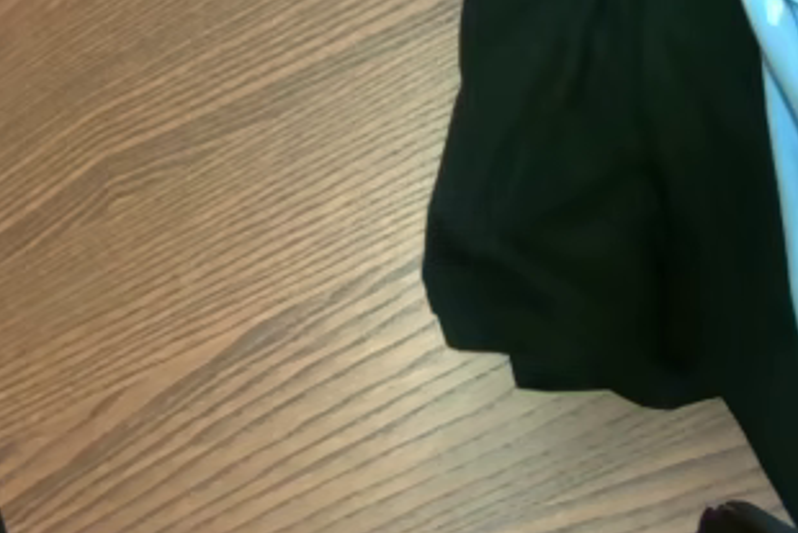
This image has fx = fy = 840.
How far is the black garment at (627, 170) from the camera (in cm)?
31.2
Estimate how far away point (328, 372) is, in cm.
37.1
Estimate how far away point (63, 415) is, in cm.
40.9
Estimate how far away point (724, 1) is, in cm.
30.3
